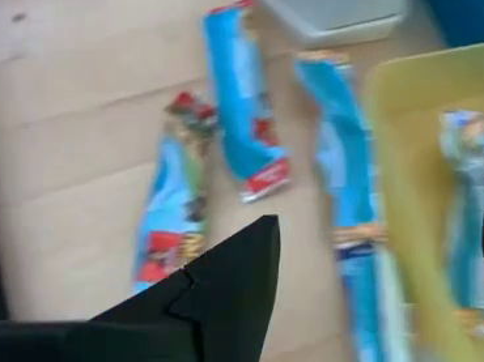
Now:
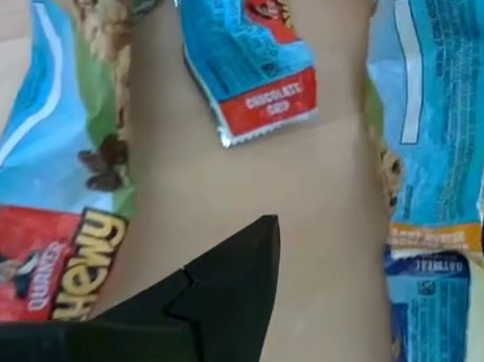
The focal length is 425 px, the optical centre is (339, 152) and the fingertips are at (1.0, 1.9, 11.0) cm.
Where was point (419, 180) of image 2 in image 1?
[345, 205]
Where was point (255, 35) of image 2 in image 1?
[257, 145]
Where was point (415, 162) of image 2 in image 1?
[342, 196]
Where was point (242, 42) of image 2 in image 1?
[252, 149]
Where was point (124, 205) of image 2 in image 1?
[204, 228]
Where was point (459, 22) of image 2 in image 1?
[351, 128]
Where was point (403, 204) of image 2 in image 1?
[340, 218]
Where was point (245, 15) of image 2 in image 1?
[252, 137]
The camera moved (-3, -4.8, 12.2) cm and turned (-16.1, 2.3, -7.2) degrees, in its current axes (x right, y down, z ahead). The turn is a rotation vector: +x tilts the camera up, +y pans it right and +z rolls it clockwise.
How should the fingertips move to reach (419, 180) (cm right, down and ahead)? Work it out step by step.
Same point in image 1: (345, 205)
Lens distortion: small
Without the rotation = (345, 205) rotated by (16.1, -2.3, 7.2) degrees = (329, 84)
Parallax in y = 84 − 180 = -96 px
Pixels from centre = 84 − 152 = -68 px
Depth = (focal length × move down − pixels from centre × move ahead) / parallax = (425 × (-4.8) − (-68) × 12.2) / (-96) = (-2040 − (-829.6)) / (-96) = -1210.4 / (-96) = 12.6 cm
Right of the camera = (x − centre x) × depth / focal length = (419 − 339) × 12.6 / 425 = 2.4 cm
Down from the camera = (y − centre y) × depth / focal length = (180 − 152) × 12.6 / 425 = 0.8 cm
Offset = (right, down, depth) − fingertips = (2.4, 0.8, 12.6) − (1.0, 1.9, 11.0) = (1.4, -1.1, 1.6) cm
Is that point where the fingertips would close? no
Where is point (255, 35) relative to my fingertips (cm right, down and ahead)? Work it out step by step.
Same point in image 1: (257, 145)
Lens distortion: small, but there's too little parallax to triangulate reliably
Estimated depth ≈ 11.1 cm
Right of the camera = (x − centre x) × depth / focal length = (255 − 339) × 11.1 / 425 = -2.2 cm
Down from the camera = (y − centre y) × depth / focal length = (35 − 152) × 11.1 / 425 = -3.1 cm
Offset = (right, down, depth) − fingertips = (-2.2, -3.1, 11.1) − (1.0, 1.9, 11.0) = (-3.2, -5.0, 0.1) cm
Is that point where the fingertips would close? no
